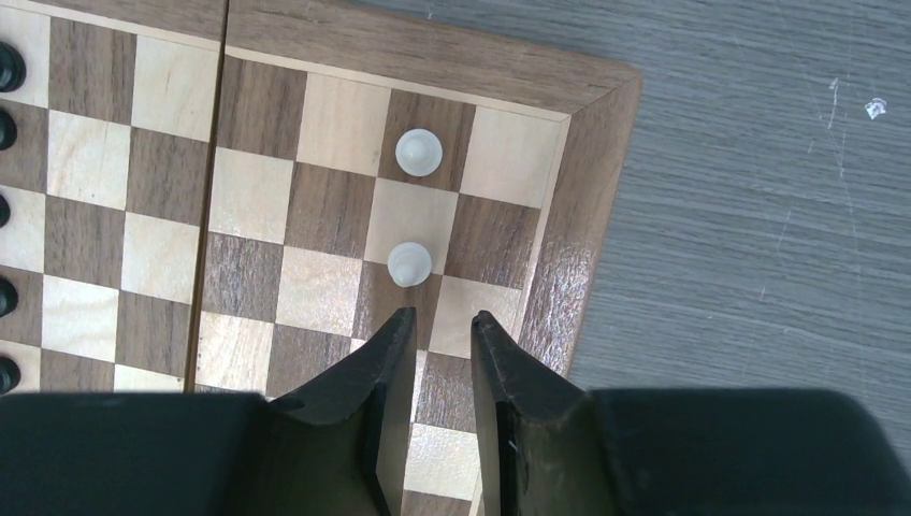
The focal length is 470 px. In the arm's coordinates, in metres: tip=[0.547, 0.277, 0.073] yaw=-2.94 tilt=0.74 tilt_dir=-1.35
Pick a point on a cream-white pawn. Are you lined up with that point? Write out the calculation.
Cream-white pawn: at (409, 260)
Where the gripper would land, going straight down: (442, 302)
Offset right in the picture ≈ -0.012 m
Offset up in the picture ≈ 0.016 m
Picture right, in the arm's axes = (cos(yaw), sin(yaw)) = (cos(-2.94), sin(-2.94)) = (-0.980, -0.200)
Picture up, in the arm's axes = (-sin(yaw), cos(yaw)) = (0.200, -0.980)
Move = offset right · picture right + offset up · picture up = -0.012 · (-0.980, -0.200) + 0.016 · (0.200, -0.980) = (0.015, -0.013) m
Goal = tip + move = (0.547, 0.277) + (0.015, -0.013) = (0.562, 0.264) m
Distance to move = √(0.015² + (-0.013)²) = 0.01985 m
Lined up (within 0.02 m)? 0.01985 < 0.02, so yes
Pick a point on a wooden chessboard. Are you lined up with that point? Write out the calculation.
Wooden chessboard: at (188, 134)
Where the gripper would land, going straight down: (442, 302)
Offset right in the picture ≈ -0.091 m
Offset up in the picture ≈ 0.061 m
Picture right, in the arm's axes = (cos(yaw), sin(yaw)) = (cos(-2.94), sin(-2.94)) = (-0.980, -0.200)
Picture up, in the arm's axes = (-sin(yaw), cos(yaw)) = (0.200, -0.980)
Move = offset right · picture right + offset up · picture up = -0.091 · (-0.980, -0.200) + 0.061 · (0.200, -0.980) = (0.101, -0.042) m
Goal = tip + move = (0.547, 0.277) + (0.101, -0.042) = (0.648, 0.235) m
Distance to move = √(0.101² + (-0.042)²) = 0.109 m
Lined up (within 0.02 m)? 0.109 ≥ 0.02, so no
